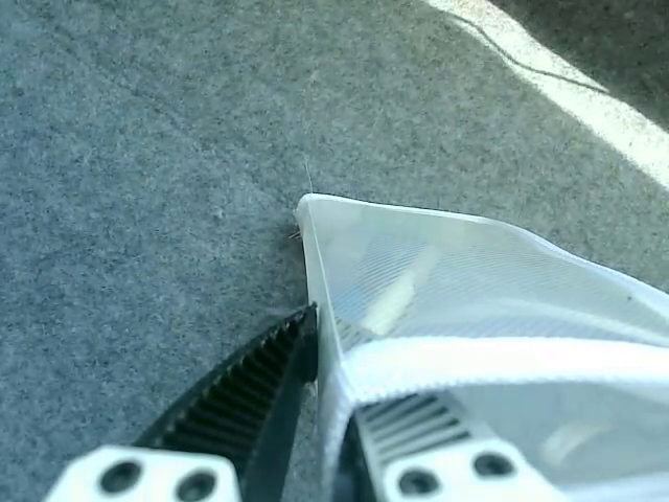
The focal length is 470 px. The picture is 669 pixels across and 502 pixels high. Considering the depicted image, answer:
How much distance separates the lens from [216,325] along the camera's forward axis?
0.28 meters

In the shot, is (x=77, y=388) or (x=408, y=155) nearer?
(x=77, y=388)

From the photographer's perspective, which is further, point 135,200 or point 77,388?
point 135,200

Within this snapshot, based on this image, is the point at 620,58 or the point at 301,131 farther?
the point at 620,58

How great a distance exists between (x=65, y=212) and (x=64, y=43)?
0.373 feet

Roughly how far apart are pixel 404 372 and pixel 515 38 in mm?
314

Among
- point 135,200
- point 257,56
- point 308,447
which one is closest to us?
point 308,447

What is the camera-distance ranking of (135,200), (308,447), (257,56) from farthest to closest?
(257,56)
(135,200)
(308,447)

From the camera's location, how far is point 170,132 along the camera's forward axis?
0.990 feet

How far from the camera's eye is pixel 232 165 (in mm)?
301

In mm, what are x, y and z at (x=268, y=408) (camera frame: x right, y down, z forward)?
(-14, 33, 98)

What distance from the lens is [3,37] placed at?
12.00 inches

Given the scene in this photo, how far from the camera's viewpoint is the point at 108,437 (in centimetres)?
26.6

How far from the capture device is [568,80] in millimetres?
329

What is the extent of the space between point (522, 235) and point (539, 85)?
0.11 m

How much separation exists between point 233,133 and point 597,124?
246mm

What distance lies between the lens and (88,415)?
0.27m

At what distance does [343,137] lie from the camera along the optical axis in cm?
30.9

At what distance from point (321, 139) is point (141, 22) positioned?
143mm

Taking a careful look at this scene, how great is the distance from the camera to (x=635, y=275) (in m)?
0.31

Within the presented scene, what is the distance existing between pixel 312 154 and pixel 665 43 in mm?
272

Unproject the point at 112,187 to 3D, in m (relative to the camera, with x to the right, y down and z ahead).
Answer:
(-0.137, -0.039, 0.293)

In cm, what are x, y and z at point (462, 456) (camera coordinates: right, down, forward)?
(2.1, 3.3, 7.6)
